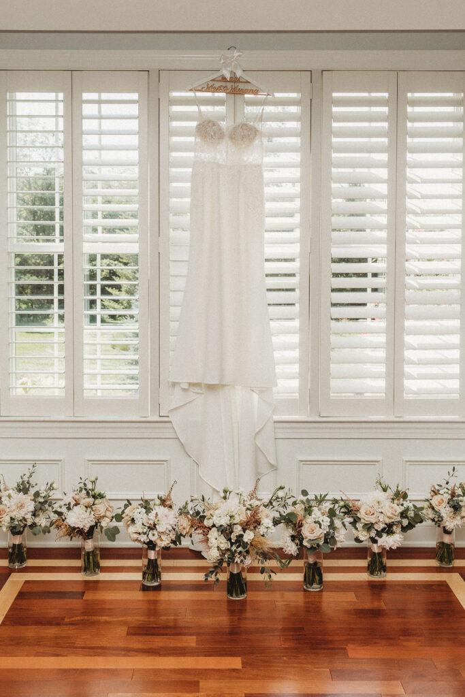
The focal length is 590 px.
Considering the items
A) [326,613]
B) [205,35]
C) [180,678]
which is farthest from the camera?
[205,35]

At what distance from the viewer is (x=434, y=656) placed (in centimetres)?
244

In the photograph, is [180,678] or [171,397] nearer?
[180,678]

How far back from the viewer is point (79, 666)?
237 centimetres

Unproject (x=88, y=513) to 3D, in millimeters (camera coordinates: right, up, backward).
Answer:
(-738, -844, -3037)

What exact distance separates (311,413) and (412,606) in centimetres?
112

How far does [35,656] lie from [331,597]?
4.52 feet

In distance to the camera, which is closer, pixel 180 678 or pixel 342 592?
pixel 180 678

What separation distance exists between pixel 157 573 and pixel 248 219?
1.91 meters

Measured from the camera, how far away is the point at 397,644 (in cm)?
253

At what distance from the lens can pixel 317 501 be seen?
3.02 m

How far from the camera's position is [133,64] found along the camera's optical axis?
326 cm

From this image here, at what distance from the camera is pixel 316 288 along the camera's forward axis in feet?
11.1

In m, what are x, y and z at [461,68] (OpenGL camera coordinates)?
(1.26, 1.54, -3.27)

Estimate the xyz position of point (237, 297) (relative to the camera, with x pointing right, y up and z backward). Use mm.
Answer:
(30, 277, -3248)

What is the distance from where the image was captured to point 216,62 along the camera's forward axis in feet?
10.7

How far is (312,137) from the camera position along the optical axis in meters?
3.32

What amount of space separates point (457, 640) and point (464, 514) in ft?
2.34

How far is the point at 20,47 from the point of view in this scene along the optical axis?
3.32m

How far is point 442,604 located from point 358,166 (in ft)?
7.57

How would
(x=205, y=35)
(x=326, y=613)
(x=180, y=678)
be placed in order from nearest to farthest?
1. (x=180, y=678)
2. (x=326, y=613)
3. (x=205, y=35)

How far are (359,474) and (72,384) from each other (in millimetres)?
1732
